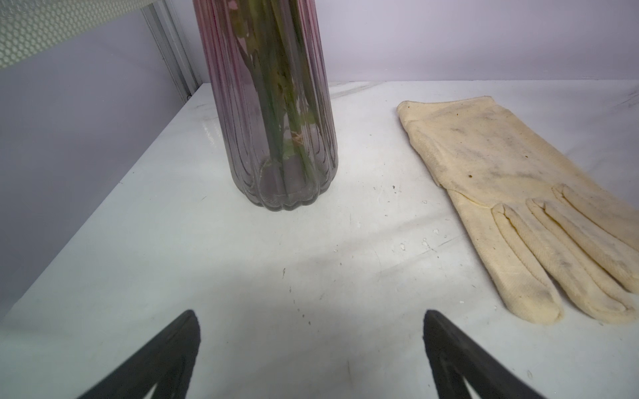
### Q: how far are the fingertips from the cream fabric glove?
A. 0.939 m B. 0.207 m C. 0.441 m
B.

